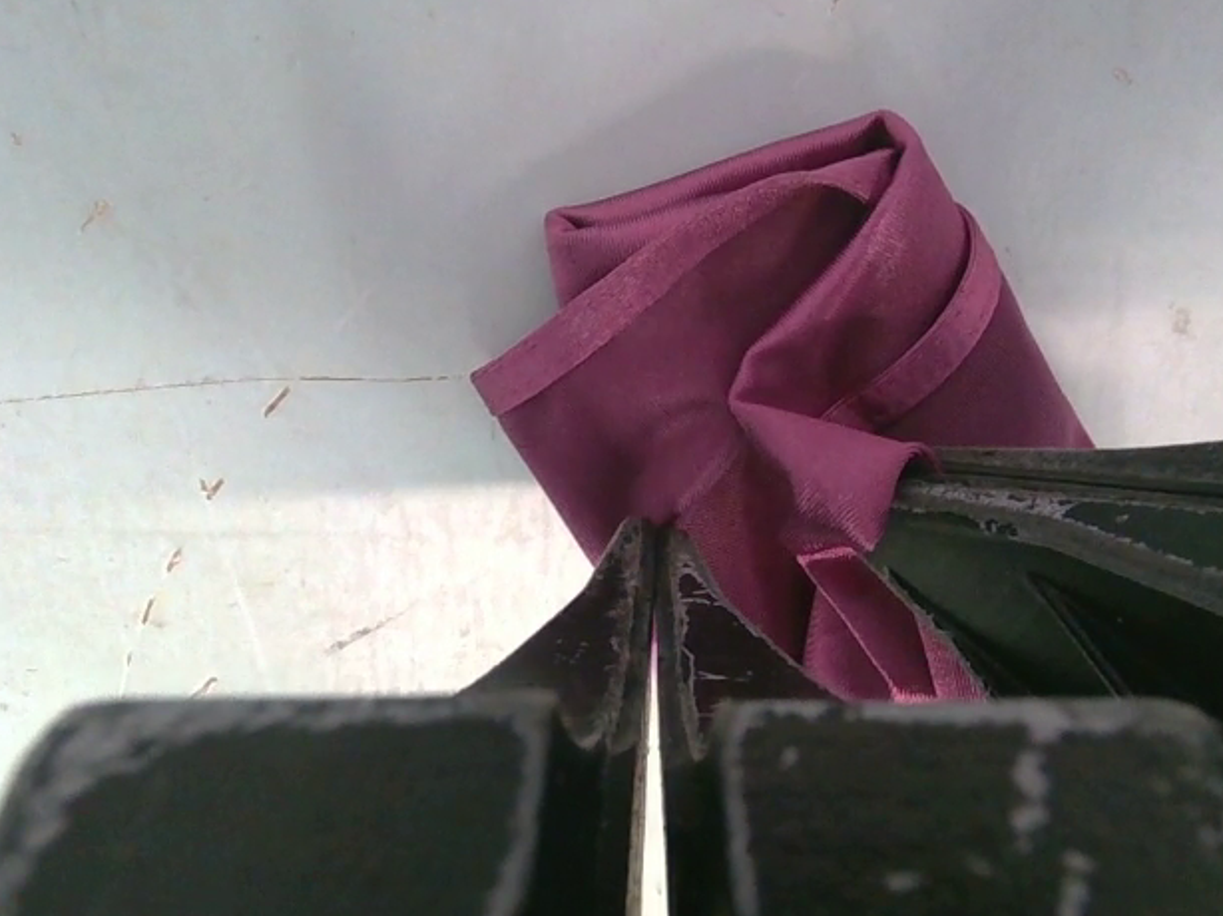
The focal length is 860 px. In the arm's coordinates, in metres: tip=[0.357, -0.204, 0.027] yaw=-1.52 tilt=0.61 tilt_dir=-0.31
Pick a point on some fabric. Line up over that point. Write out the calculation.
Fabric: pixel (783, 339)
Spot straight below the gripper: (637, 511)
Error right in the picture ~ 0.020 m
Error up in the picture ~ 0.037 m
Picture right, in the arm's axes = (cos(yaw), sin(yaw)) = (cos(-1.52), sin(-1.52)) = (0.051, -0.999)
Picture up, in the arm's axes = (-sin(yaw), cos(yaw)) = (0.999, 0.051)
Move = error right * picture right + error up * picture up = 0.020 * (0.051, -0.999) + 0.037 * (0.999, 0.051) = (0.038, -0.018) m
Target = tip + move = (0.357, -0.204) + (0.038, -0.018) = (0.395, -0.222) m
Distance to move = sqrt(0.038**2 + (-0.018)**2) = 0.042 m
Lined up before the move (within 0.02 m)? 0.042 >= 0.02, so no
